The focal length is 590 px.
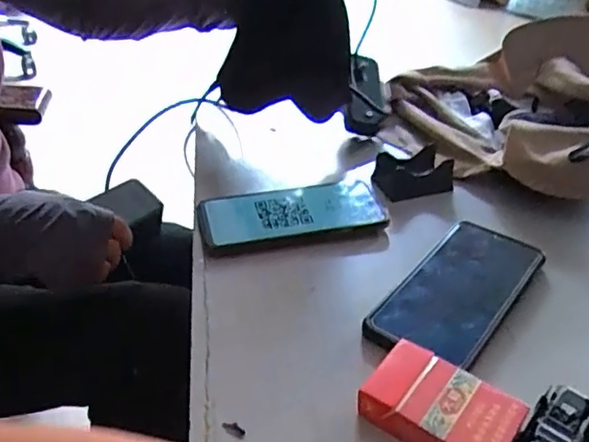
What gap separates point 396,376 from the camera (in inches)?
14.55

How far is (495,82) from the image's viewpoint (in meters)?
0.731

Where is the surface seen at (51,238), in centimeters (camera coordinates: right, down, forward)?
(-21.1, 1.5, 50.9)

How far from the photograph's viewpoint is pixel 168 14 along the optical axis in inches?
27.07

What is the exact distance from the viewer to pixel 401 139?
2.224ft

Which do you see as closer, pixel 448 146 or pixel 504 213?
pixel 504 213

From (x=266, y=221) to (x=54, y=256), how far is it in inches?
7.49

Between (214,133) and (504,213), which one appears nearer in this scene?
(504,213)

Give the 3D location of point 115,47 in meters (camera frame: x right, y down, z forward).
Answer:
(-0.693, -0.675, 2.263)

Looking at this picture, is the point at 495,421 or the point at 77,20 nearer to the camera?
the point at 495,421

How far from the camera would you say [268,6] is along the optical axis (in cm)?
65.6

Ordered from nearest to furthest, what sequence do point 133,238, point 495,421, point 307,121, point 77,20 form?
1. point 495,421
2. point 133,238
3. point 307,121
4. point 77,20

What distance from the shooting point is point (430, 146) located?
59.6 cm

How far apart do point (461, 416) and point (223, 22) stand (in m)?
0.507

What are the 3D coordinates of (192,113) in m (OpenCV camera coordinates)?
(-0.122, -0.129, 0.701)

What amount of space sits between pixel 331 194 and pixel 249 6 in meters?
0.258

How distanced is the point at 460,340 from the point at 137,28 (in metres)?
0.539

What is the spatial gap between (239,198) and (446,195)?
0.204m

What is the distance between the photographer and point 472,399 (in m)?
0.356

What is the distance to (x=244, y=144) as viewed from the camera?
2.364ft

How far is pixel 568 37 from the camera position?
27.22 inches

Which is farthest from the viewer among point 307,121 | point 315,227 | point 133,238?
point 307,121

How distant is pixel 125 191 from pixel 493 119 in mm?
421
